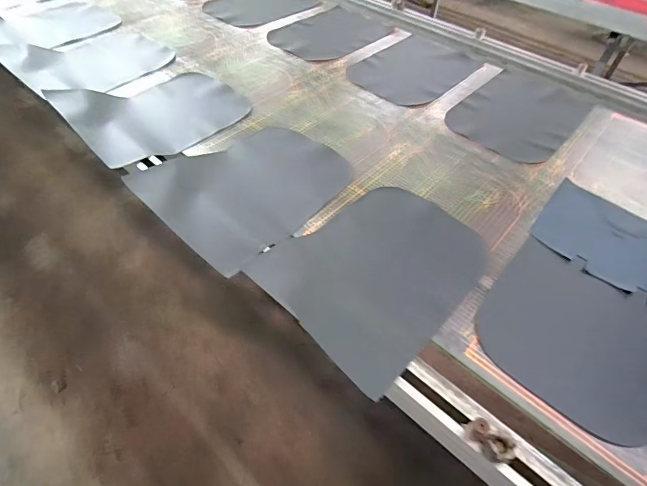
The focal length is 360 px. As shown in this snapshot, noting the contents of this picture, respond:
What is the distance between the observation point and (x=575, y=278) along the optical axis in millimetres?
745

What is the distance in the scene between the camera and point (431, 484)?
3.598 ft

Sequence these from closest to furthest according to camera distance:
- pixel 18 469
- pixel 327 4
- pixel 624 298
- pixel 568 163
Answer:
pixel 624 298, pixel 568 163, pixel 18 469, pixel 327 4

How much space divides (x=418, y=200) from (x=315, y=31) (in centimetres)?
92.5

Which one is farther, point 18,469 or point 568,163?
point 18,469

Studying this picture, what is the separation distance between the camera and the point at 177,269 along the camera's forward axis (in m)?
1.428

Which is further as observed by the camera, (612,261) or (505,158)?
(505,158)

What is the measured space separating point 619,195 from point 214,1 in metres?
1.502

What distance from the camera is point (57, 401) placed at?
1191mm

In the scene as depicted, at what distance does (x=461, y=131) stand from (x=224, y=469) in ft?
4.060

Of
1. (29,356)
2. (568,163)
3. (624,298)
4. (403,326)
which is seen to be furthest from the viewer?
(29,356)

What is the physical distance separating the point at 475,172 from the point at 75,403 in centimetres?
142.2

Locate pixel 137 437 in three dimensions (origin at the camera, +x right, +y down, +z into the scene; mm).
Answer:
(-602, 629, 1164)

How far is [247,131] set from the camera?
988mm

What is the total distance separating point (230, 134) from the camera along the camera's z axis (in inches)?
38.48

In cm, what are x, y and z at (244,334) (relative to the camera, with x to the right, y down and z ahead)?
(-29.0, 33.8, 133.2)

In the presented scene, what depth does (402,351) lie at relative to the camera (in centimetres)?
60.8

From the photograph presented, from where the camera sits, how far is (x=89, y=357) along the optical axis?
1281 mm

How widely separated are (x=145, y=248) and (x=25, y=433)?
709 millimetres

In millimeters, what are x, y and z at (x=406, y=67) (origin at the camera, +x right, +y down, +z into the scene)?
(276, -578, 1223)

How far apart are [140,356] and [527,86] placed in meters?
1.594

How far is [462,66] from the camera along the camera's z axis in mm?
1271

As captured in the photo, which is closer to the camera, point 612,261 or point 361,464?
point 612,261
